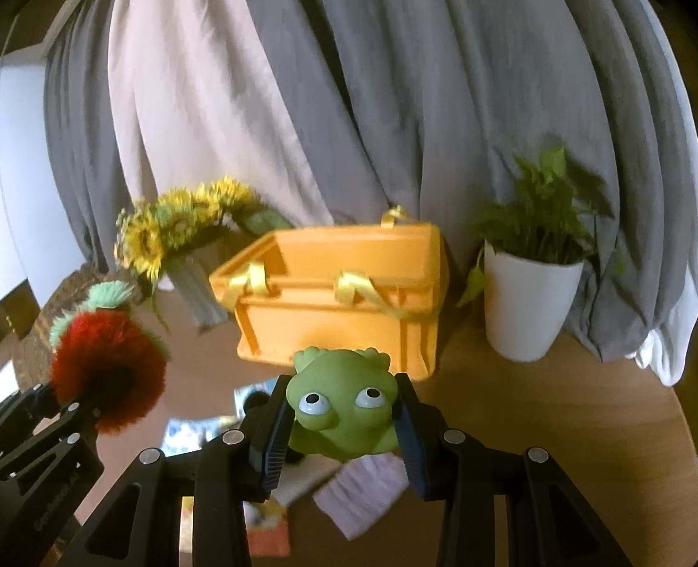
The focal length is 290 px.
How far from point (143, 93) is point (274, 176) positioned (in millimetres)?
416

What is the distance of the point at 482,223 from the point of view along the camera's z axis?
0.949 feet

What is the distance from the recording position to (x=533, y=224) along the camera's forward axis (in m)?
0.28

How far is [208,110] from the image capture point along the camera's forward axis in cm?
45.6

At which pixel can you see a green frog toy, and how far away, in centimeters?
(343,405), 9.1 centimeters

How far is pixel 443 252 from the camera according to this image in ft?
1.23

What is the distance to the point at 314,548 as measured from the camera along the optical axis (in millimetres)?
172

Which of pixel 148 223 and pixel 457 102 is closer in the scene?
pixel 457 102

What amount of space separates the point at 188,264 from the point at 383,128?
380 mm

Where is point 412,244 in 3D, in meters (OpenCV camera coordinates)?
(0.095, -0.059, 0.431)

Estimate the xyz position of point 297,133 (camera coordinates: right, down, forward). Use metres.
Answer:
(-0.098, -0.295, 0.513)

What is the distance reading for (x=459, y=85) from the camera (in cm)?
29.9

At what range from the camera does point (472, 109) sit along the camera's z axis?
322 mm

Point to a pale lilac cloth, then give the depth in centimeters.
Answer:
(362, 494), 19.1 centimeters

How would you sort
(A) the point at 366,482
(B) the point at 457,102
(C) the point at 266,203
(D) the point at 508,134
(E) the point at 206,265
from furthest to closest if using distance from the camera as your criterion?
(C) the point at 266,203
(E) the point at 206,265
(D) the point at 508,134
(B) the point at 457,102
(A) the point at 366,482

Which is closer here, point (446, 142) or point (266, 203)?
point (446, 142)

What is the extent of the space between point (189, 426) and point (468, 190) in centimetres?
47.7

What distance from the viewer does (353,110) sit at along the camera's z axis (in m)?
0.40

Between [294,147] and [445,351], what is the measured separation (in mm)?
456
